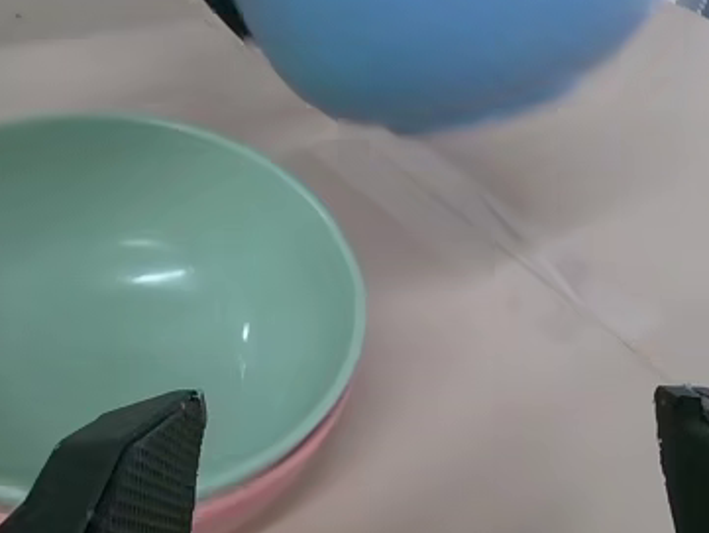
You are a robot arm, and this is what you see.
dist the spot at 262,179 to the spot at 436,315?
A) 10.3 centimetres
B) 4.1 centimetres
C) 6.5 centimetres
A

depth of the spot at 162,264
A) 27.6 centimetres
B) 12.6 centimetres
A

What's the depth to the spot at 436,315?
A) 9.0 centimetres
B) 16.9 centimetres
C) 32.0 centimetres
C

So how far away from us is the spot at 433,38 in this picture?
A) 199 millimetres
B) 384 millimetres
A

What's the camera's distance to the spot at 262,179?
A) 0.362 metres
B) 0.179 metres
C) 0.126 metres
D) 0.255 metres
D

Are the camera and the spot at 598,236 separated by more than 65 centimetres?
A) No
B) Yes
A

